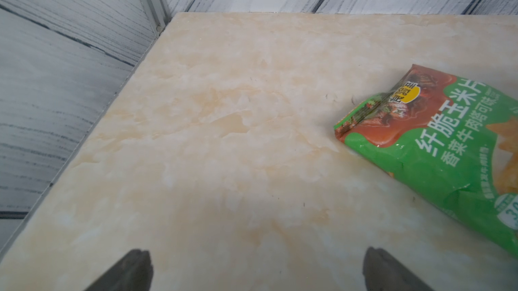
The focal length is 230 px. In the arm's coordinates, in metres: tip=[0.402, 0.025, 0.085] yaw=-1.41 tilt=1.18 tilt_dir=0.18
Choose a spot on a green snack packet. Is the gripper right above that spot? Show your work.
Green snack packet: pixel (466, 165)
Where the gripper would land: (257, 285)
Offset right in the picture ~ 0.144 m
Offset up in the picture ~ 0.057 m
Picture right, in the arm's axes = (cos(yaw), sin(yaw)) = (cos(-1.41), sin(-1.41)) = (0.160, -0.987)
Picture up, in the arm's axes = (-sin(yaw), cos(yaw)) = (0.987, 0.160)
Move = offset right * picture right + offset up * picture up = 0.144 * (0.160, -0.987) + 0.057 * (0.987, 0.160) = (0.079, -0.133) m
Target = tip + move = (0.402, 0.025) + (0.079, -0.133) = (0.481, -0.108) m
Distance to move = sqrt(0.079**2 + (-0.133)**2) = 0.155 m
Lined up (within 0.02 m)? 0.155 >= 0.02, so no
